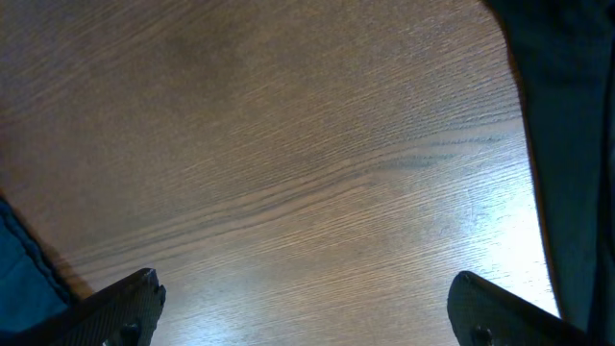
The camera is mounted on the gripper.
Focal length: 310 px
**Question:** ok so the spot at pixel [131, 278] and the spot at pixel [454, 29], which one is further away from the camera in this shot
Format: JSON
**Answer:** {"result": "spot at pixel [454, 29]"}

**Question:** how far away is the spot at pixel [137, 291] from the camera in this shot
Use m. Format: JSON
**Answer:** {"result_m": 0.082}

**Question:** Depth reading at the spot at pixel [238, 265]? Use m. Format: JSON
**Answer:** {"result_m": 0.292}

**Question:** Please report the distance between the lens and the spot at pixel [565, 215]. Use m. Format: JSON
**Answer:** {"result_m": 0.224}

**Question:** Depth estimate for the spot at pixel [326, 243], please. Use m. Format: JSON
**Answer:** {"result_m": 0.270}

